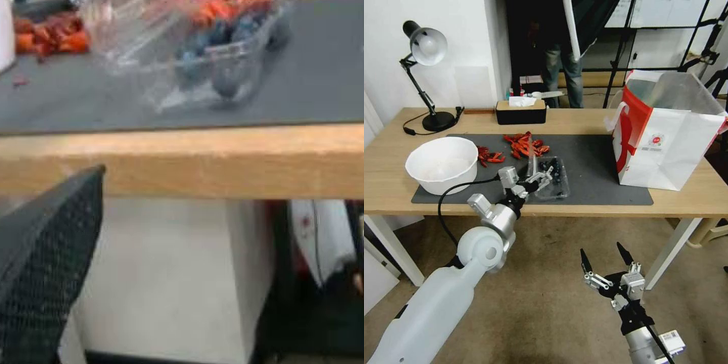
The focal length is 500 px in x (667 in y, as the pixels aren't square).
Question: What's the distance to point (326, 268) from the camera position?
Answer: 1293 mm

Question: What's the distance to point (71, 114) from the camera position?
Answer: 383 mm

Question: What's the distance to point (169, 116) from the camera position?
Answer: 337 mm

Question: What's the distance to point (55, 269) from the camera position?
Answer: 101 mm

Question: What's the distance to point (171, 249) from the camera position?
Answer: 1187 mm

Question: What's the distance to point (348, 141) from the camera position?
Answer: 252 mm

